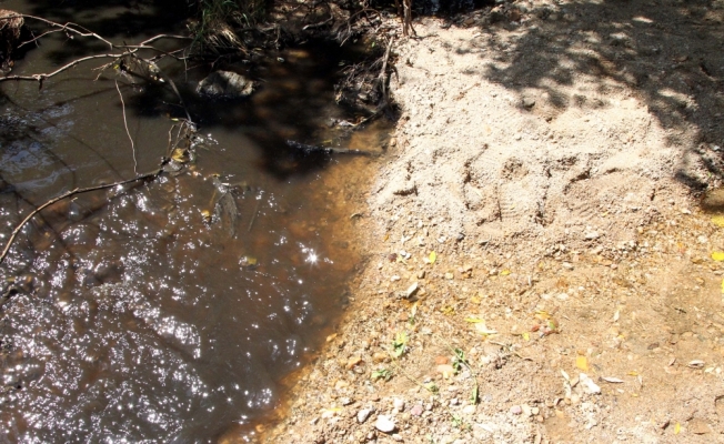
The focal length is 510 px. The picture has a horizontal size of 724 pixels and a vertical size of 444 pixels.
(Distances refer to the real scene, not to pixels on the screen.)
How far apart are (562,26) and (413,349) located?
11.7 feet

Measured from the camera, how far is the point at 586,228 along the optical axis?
3.61 metres

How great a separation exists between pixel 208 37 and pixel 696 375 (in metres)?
5.30

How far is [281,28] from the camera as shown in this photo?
19.1 ft

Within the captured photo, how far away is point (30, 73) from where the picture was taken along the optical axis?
17.7 feet

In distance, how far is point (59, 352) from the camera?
3217 mm

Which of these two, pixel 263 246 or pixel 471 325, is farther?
pixel 263 246

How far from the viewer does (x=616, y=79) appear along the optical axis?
4.28 meters

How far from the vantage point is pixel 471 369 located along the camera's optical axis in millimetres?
2955

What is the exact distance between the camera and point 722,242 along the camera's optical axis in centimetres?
348

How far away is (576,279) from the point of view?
339 centimetres

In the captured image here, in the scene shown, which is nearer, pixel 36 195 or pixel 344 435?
pixel 344 435

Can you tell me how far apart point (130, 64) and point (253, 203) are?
247 centimetres

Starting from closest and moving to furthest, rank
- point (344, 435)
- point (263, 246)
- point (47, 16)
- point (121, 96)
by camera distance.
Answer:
point (344, 435) < point (263, 246) < point (121, 96) < point (47, 16)

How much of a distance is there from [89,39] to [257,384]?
15.9ft

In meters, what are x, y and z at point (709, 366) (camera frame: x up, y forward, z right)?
(-0.78, 2.77, 1.87)

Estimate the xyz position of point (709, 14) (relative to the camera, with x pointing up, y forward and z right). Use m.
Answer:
(1.91, 4.73, 3.20)

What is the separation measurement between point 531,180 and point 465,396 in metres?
1.77

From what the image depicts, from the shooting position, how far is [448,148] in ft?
13.6

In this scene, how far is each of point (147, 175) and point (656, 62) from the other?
4.37 meters

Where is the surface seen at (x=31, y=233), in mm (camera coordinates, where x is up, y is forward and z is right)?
(-87, 3828, -2463)

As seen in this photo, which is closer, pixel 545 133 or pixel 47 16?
pixel 545 133

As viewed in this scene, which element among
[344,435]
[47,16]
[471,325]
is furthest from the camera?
[47,16]
